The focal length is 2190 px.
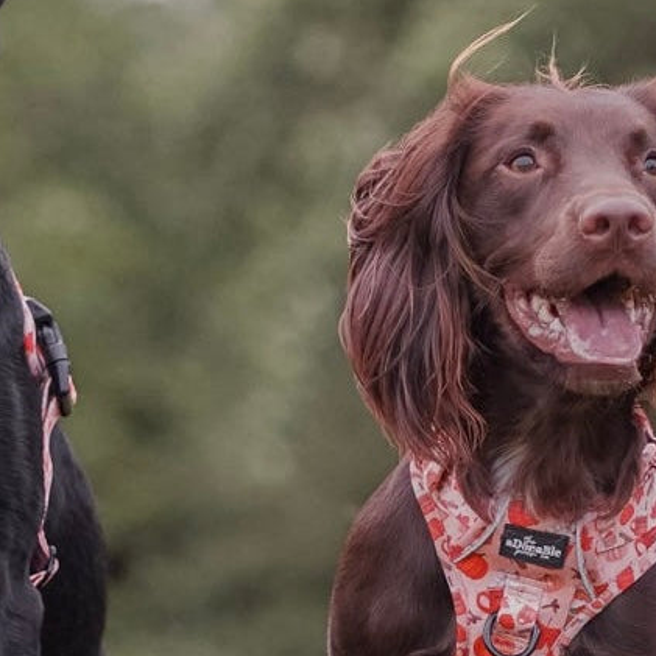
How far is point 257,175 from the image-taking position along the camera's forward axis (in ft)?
59.7

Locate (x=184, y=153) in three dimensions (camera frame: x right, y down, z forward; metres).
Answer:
(-1.28, -1.56, 19.58)

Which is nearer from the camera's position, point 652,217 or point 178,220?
point 652,217

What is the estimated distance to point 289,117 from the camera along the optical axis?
17610mm

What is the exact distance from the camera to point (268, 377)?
1949cm

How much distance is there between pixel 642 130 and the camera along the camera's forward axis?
3711mm

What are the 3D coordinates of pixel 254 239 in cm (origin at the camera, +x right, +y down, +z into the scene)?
(-77, -93, 2300)

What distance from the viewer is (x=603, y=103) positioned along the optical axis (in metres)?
3.71

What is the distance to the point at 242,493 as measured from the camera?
808 inches

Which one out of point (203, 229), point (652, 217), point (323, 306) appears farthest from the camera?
point (203, 229)

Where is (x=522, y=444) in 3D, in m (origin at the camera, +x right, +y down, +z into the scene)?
(0.32, 0.19, 3.57)

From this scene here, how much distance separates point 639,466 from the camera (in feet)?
11.9

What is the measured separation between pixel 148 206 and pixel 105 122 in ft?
3.56

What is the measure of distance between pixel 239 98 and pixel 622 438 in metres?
14.2

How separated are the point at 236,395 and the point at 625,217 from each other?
19856 millimetres

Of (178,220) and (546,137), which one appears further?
(178,220)

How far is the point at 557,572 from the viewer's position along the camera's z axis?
3.43 meters

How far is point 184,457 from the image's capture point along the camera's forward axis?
22.8 meters

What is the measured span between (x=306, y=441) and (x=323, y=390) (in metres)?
1.25

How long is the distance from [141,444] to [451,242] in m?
20.2

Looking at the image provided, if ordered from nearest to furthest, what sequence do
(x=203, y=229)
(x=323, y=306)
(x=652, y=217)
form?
(x=652, y=217) → (x=323, y=306) → (x=203, y=229)

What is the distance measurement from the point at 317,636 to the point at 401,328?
1617 centimetres

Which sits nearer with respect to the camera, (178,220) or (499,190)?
(499,190)
